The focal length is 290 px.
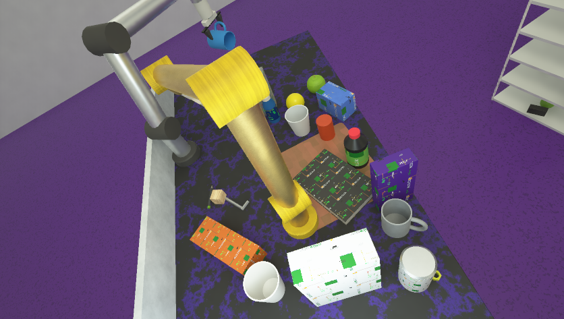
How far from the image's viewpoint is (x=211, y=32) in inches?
48.91

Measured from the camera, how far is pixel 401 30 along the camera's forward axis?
2530 millimetres

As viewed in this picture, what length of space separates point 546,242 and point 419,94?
45.05 inches

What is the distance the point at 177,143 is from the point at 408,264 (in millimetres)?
787

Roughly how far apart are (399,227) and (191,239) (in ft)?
1.759

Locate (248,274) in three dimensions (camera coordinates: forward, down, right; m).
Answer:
(0.673, 0.267, -0.078)

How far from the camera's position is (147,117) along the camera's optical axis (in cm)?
89.7

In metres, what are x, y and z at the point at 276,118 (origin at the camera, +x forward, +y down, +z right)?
(1.040, -0.148, -0.020)

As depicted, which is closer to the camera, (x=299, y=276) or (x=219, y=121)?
(x=219, y=121)

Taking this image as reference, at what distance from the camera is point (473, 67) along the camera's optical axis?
2066 mm

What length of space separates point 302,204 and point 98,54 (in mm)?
673

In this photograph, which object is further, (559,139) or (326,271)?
(559,139)

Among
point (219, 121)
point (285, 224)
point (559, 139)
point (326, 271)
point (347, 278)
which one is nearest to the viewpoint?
point (219, 121)

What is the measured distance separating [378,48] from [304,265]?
2.413m

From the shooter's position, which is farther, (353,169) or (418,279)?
(353,169)

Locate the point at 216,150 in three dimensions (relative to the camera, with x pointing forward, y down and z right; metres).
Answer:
(1.061, -0.032, -0.239)

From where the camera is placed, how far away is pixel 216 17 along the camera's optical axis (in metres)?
1.208

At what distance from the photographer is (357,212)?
0.768m

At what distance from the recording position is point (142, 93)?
0.848 m

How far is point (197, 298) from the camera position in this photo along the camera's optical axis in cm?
76.3

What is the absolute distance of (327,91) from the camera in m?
0.963

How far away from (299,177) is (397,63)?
1890mm

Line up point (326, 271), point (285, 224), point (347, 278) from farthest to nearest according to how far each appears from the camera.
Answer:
1. point (285, 224)
2. point (347, 278)
3. point (326, 271)
